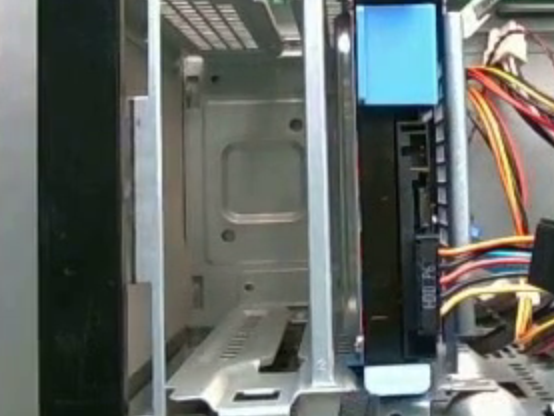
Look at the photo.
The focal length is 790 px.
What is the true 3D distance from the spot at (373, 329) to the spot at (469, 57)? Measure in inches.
7.4
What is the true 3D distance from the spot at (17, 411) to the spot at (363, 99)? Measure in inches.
10.1
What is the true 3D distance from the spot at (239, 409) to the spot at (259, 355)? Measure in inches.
1.9
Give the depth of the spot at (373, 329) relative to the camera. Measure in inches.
8.4
